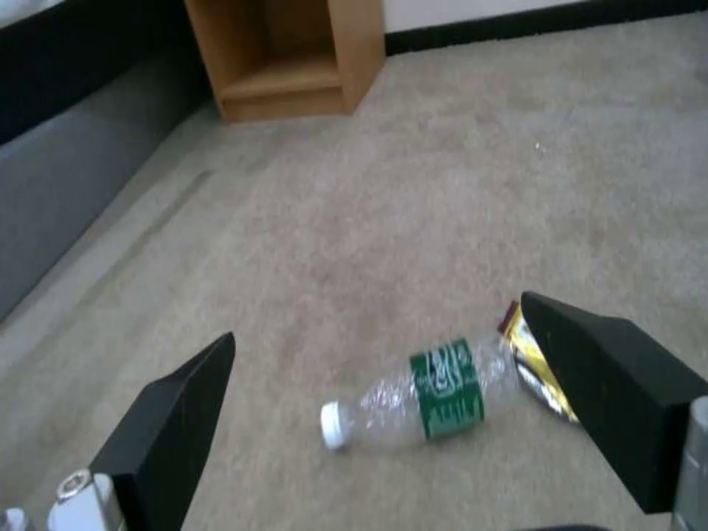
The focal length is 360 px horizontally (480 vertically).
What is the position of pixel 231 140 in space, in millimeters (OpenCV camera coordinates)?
(-312, -232, 928)

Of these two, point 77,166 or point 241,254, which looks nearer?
point 241,254

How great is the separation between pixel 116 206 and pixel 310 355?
660 mm

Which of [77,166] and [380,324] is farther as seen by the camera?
[77,166]

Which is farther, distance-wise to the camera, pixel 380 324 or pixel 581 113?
pixel 581 113

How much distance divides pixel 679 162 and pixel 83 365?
86.1cm

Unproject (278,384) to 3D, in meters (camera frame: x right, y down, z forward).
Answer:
(-0.086, 0.106, 0.417)

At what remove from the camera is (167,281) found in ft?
1.964

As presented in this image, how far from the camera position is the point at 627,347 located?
89 millimetres

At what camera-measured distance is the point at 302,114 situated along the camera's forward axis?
91.8cm

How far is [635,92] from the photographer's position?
636mm

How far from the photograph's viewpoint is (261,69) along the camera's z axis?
3.382 ft

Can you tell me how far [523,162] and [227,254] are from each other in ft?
1.631

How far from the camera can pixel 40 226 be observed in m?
0.690

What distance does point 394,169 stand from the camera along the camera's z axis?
2.158 feet

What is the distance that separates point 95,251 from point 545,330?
0.837 m

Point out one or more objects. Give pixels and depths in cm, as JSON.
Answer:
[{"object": "bottle", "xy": [417, 397], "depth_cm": 31.1}]

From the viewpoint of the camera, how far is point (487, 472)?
0.309 metres
